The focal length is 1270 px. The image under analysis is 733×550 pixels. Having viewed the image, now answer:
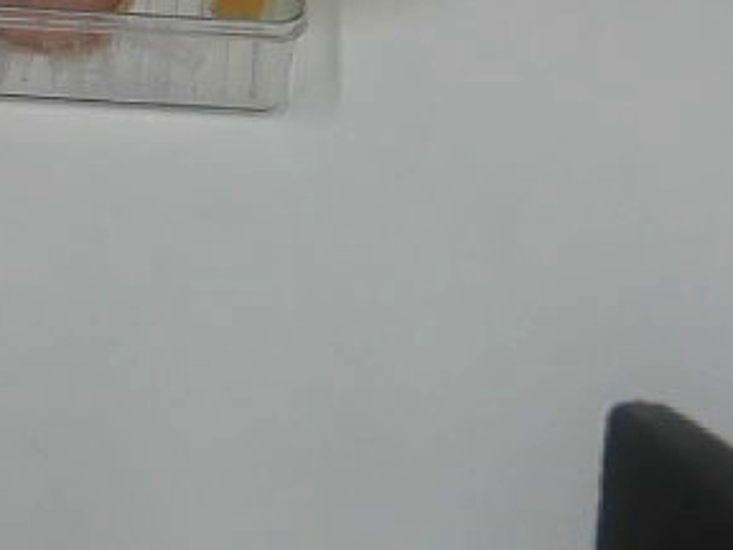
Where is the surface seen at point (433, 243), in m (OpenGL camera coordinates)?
(0.023, 0.011, -0.447)

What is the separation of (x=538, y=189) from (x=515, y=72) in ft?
0.191

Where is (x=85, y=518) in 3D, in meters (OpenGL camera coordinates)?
(-0.082, -0.071, -0.373)

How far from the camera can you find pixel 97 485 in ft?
1.243

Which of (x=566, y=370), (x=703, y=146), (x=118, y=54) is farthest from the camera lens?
(x=703, y=146)

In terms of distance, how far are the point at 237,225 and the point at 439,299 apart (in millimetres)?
73

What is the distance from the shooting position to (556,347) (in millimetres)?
427

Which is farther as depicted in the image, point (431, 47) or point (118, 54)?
point (431, 47)

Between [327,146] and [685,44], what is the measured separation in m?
0.154

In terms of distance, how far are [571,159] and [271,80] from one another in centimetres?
11.3

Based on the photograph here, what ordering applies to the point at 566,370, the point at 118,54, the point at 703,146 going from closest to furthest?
the point at 566,370 → the point at 118,54 → the point at 703,146

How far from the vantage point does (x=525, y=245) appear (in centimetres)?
45.0

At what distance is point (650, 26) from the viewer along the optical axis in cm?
52.3

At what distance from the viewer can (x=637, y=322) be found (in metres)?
0.437

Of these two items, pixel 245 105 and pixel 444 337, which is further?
pixel 245 105

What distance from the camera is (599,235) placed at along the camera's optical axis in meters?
0.457

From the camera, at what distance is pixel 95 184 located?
446 millimetres

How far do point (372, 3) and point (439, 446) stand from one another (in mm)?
200

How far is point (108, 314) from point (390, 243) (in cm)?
10.1

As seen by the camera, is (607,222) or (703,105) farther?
(703,105)

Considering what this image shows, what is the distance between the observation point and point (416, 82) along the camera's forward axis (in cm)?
49.2

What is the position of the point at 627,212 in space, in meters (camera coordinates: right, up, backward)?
(0.090, 0.023, -0.465)

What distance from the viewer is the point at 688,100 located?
1.644 feet
